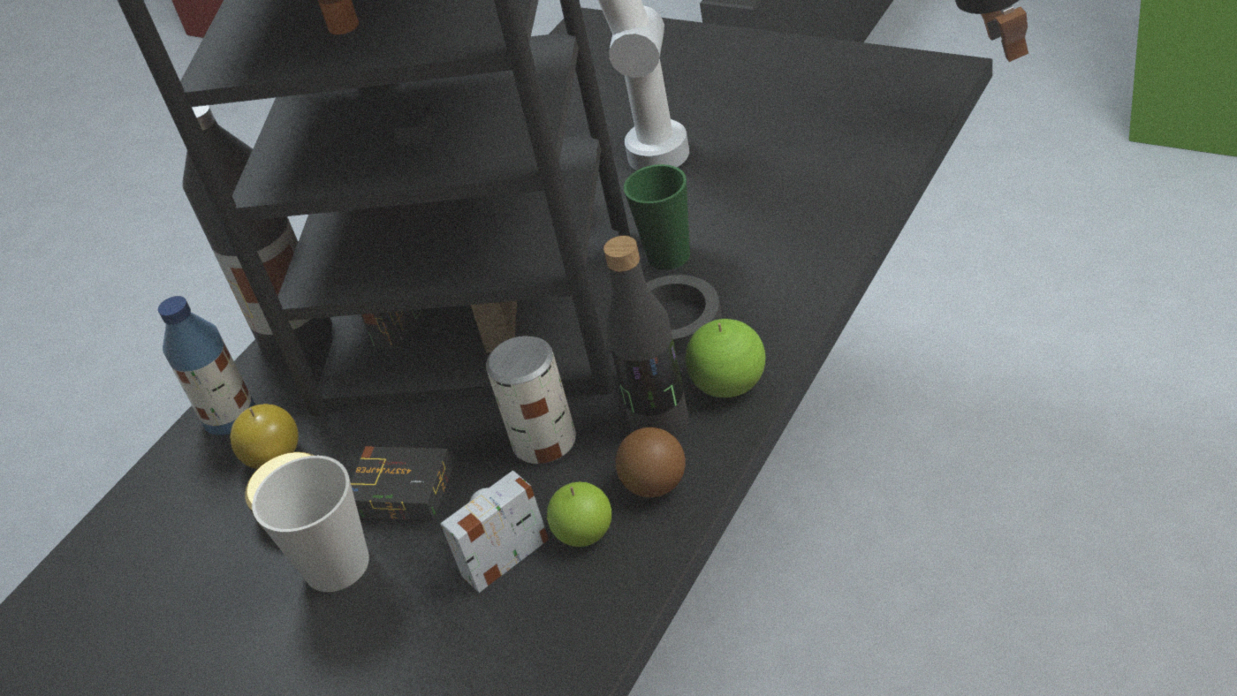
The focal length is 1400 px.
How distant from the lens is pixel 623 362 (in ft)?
4.36

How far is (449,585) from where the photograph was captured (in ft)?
4.30

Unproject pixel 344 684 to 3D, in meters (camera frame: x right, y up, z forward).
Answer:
(-0.245, -0.301, 1.249)

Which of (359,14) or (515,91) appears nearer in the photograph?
(359,14)

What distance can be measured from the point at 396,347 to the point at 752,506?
33.51 inches

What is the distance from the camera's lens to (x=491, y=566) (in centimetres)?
129.2

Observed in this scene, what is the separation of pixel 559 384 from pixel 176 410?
4.898 feet

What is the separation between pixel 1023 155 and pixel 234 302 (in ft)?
5.28

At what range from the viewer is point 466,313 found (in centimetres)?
157.2

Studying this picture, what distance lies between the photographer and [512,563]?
51.59 inches

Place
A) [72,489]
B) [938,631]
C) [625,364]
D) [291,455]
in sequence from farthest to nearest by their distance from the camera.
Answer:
[72,489] > [938,631] > [291,455] > [625,364]

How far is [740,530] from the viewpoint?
2187 millimetres

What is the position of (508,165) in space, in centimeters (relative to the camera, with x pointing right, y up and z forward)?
(-10.3, 17.1, 130.6)

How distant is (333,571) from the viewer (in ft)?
4.28

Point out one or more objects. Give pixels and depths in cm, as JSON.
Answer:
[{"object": "bottle", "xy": [203, 366], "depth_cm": 145.5}, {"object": "box", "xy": [495, 531], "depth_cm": 127.3}]

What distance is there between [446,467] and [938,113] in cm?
76.6

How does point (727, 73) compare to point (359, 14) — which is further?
point (727, 73)

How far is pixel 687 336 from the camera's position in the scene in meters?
1.47
